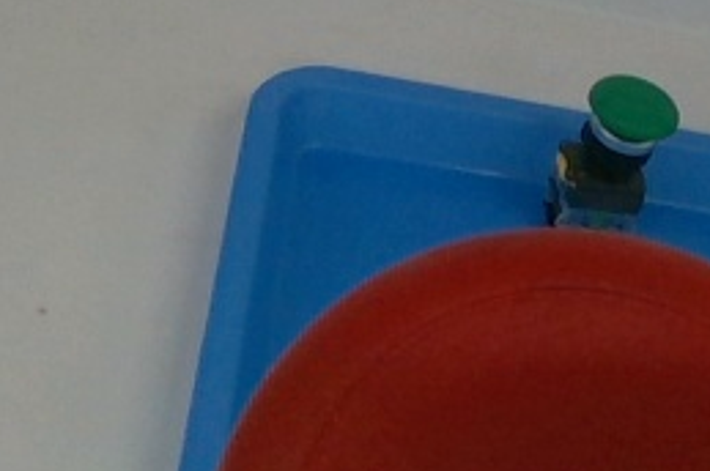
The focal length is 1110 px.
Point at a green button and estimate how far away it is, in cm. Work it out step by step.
Pixel: (637, 113)
Endpoints: (590, 108), (675, 108)
Size in pixels = 675 − 590 = 85 px
True size ≈ 3.7 cm
Depth = focal length × true size ÷ size in pixels = 1110 × 3.7 ÷ 85 = 48.3 cm
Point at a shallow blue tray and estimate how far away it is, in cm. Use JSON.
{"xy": [368, 171], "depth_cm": 49.9}
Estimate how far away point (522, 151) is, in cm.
51.0
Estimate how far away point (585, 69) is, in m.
0.610
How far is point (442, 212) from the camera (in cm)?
49.0
